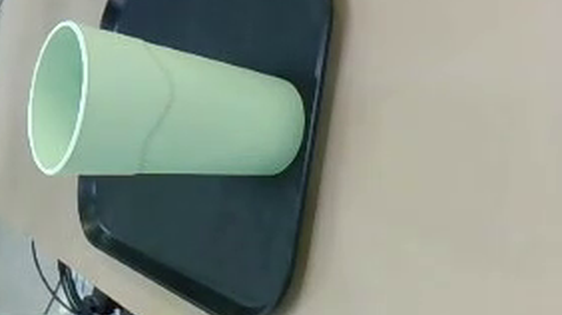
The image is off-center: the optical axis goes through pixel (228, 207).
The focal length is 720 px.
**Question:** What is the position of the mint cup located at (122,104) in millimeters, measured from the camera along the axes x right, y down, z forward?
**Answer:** [-56, -58, 377]

